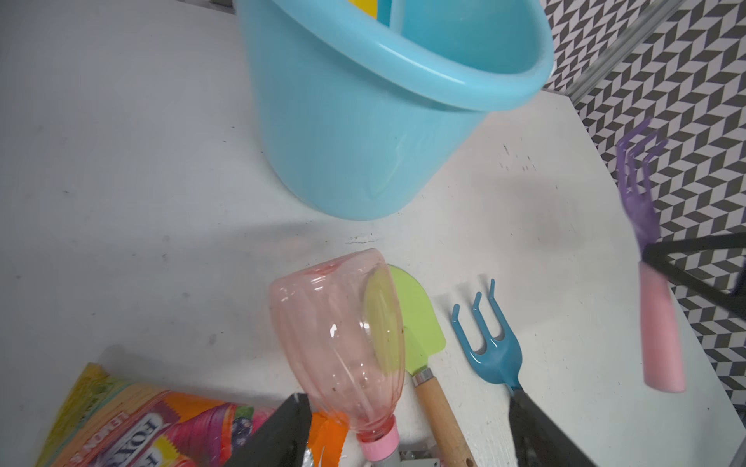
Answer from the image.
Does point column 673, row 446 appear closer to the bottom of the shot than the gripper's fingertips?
yes

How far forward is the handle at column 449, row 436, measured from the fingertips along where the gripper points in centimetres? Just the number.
6.2

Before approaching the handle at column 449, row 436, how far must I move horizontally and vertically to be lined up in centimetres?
4.6 right; 13.5 down

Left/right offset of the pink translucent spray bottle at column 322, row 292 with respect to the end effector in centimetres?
4.4 left

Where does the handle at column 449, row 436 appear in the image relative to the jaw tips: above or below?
below

